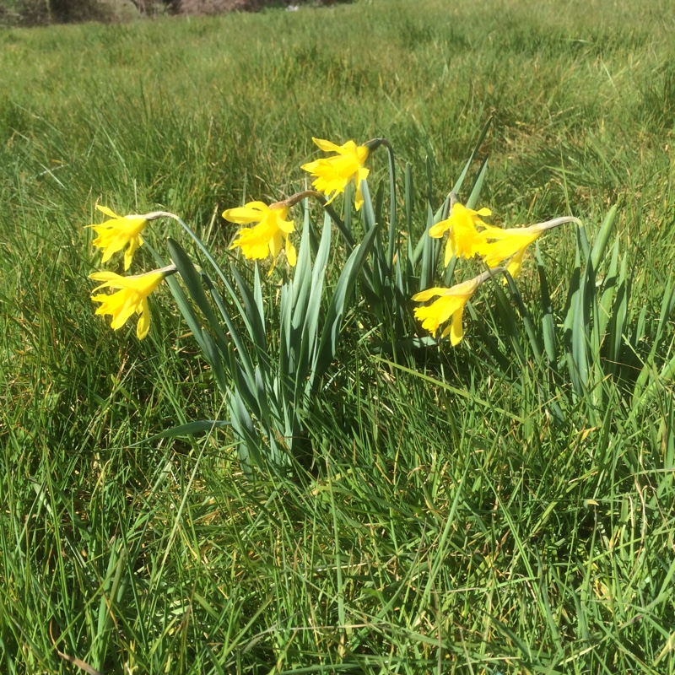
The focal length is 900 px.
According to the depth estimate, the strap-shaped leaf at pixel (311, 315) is 726 mm from the camera.
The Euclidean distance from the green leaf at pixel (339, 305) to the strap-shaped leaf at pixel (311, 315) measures 24 mm.
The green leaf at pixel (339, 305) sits 723 mm from the camera.
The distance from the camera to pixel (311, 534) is 657 mm.
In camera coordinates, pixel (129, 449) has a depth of 747 mm.
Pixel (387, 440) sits 724 mm from the camera.
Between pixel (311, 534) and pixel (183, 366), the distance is 236 mm.
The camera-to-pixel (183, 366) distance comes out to 821 mm.
